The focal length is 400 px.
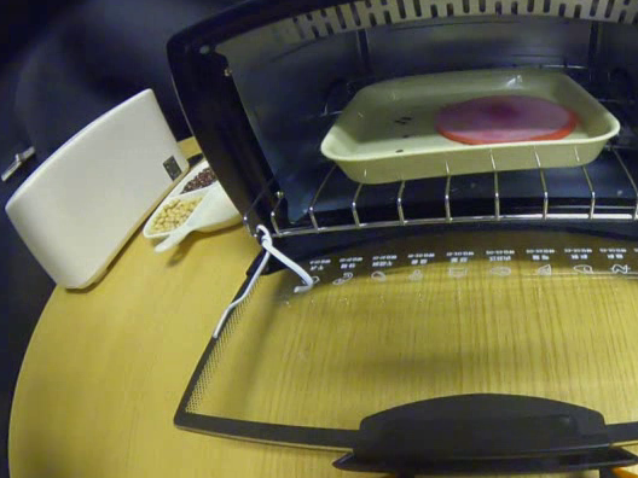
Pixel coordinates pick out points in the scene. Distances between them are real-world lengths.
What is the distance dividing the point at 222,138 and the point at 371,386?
175mm

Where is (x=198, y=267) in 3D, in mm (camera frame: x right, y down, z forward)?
(-106, 21, 333)

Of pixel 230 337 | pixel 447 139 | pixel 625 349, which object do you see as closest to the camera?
pixel 625 349

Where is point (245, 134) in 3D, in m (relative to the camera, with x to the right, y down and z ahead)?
(-0.048, -0.069, 0.223)

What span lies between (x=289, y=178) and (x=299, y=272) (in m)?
0.072

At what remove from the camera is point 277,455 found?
179 millimetres

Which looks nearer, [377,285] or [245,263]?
[377,285]

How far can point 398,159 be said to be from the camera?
0.181 metres

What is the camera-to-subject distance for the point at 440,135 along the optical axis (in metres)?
0.207

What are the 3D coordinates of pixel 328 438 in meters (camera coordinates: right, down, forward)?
(-0.003, 0.102, 0.162)

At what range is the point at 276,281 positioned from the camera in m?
0.274

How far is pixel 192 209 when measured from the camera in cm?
38.7

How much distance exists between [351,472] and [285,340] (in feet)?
0.316

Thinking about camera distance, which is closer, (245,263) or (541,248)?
(541,248)

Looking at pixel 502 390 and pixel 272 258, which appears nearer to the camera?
pixel 502 390

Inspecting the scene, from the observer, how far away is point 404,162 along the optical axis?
0.598 ft

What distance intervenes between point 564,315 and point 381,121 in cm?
17.3

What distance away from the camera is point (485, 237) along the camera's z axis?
9.26 inches

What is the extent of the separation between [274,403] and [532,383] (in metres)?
0.136

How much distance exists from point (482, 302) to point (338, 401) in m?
0.099

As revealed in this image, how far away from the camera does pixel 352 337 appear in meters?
0.213

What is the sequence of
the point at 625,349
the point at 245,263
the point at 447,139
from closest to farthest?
the point at 625,349
the point at 447,139
the point at 245,263

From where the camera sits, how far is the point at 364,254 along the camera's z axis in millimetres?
262
